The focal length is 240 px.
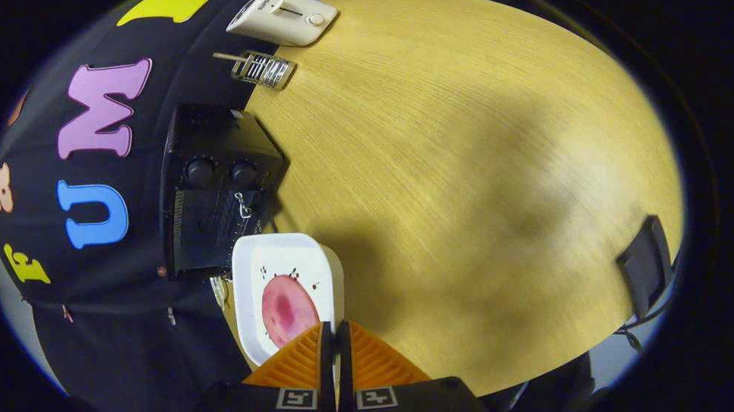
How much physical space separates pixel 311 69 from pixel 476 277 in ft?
1.326

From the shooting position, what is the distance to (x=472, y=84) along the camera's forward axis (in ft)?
0.592

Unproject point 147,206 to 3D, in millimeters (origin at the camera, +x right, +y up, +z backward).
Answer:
(-750, 19, -548)

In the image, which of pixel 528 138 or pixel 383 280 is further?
pixel 383 280

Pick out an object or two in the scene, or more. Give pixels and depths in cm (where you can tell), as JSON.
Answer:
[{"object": "black toaster oven", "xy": [218, 190]}, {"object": "white plate", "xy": [284, 256]}, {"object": "counter", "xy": [464, 175], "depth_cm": 19.2}, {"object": "pink round slice", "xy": [288, 309]}]

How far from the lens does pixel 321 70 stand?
30.8 centimetres

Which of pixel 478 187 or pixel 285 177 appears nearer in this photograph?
pixel 478 187

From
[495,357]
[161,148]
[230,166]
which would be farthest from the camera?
[161,148]

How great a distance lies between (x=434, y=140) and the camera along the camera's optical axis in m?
0.210

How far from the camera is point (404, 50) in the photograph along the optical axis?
0.743 ft

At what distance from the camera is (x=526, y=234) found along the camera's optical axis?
0.156 meters

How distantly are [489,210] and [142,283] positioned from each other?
122.4 centimetres

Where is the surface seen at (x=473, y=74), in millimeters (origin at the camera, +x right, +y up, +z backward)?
(109, 149, -178)

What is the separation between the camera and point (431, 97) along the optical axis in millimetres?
211

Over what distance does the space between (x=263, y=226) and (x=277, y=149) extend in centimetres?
15.4

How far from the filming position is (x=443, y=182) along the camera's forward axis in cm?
20.3

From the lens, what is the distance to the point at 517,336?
0.144 metres

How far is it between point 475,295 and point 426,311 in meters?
0.055
